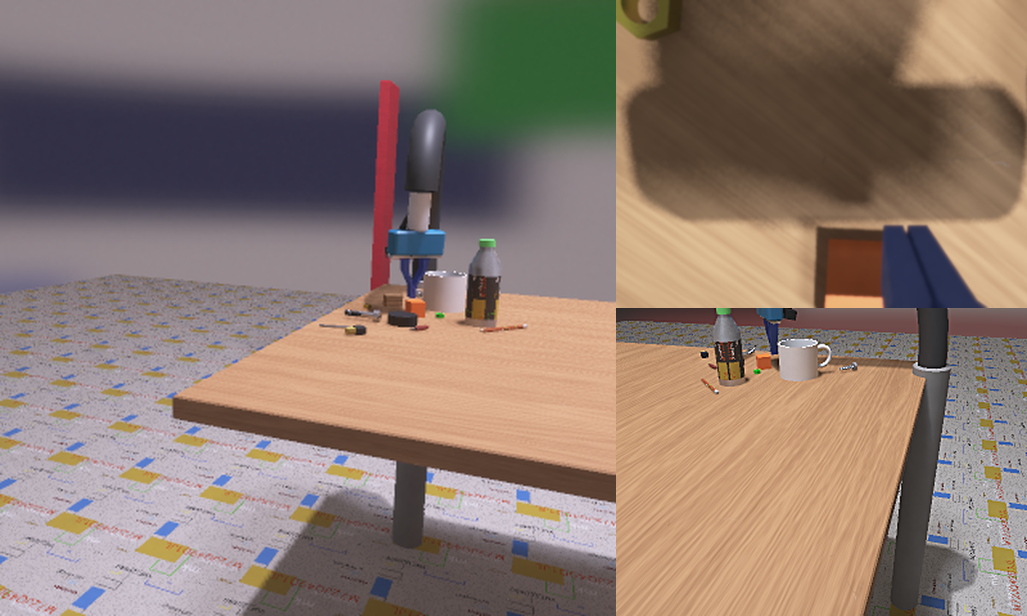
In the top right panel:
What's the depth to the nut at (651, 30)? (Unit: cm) 9.9 cm
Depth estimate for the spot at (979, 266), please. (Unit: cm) 12.1 cm
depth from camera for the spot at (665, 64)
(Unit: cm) 11.0 cm
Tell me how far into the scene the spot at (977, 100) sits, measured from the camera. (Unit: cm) 10.8 cm
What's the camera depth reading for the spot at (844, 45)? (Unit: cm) 10.6 cm
